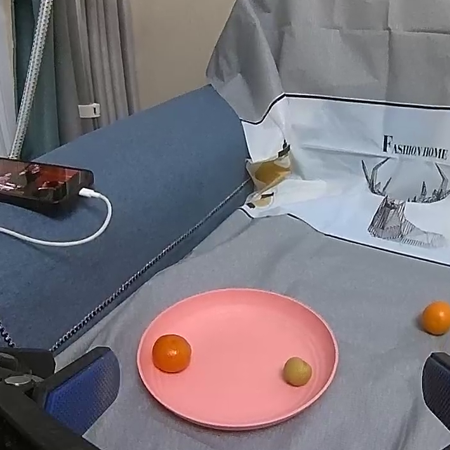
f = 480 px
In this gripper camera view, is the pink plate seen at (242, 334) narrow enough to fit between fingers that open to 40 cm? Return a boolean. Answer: true
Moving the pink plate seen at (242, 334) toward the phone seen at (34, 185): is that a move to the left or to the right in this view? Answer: left
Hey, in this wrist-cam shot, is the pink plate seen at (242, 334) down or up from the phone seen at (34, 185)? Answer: down
